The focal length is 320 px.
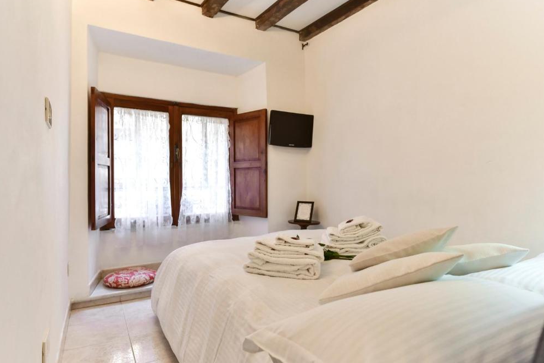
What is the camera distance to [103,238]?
3697mm

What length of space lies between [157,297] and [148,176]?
1834 mm

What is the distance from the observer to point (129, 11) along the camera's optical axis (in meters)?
3.23

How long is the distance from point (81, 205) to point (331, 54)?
3.17 m

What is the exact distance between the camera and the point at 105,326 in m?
2.54

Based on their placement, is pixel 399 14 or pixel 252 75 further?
pixel 252 75

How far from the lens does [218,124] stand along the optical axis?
4367mm

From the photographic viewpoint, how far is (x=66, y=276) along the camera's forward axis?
2.60 m

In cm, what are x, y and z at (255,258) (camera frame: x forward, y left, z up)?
(166, 8, -40)

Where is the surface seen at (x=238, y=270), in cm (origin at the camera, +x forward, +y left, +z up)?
(168, 18, -47)

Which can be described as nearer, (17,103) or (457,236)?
(17,103)

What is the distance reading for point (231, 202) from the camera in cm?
440

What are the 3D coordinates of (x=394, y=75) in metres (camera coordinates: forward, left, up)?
(3.12, -1.18, 1.03)

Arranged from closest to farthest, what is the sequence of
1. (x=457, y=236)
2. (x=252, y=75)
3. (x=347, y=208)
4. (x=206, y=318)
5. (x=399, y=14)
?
(x=206, y=318) → (x=457, y=236) → (x=399, y=14) → (x=347, y=208) → (x=252, y=75)

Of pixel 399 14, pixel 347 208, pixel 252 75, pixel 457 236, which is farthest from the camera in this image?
pixel 252 75

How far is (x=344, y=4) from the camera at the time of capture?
356 cm

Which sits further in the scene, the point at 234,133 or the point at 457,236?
the point at 234,133

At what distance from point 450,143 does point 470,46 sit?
2.50 ft

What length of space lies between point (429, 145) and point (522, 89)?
0.75 m

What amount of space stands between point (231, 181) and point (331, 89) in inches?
69.4

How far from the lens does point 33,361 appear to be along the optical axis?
114cm

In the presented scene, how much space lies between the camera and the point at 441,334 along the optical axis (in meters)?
0.68

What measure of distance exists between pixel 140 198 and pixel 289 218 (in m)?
1.85
